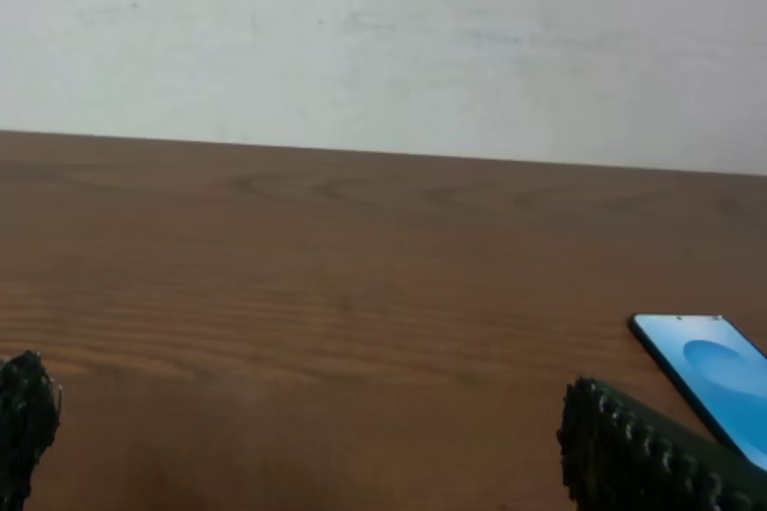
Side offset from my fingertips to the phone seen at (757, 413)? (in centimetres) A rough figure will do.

Roughly 27 cm to the right.

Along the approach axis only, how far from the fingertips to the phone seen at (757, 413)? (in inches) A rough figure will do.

6 in in the pointing direction.

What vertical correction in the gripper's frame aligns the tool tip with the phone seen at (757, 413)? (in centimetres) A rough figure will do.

It's 17 cm down in the gripper's frame.

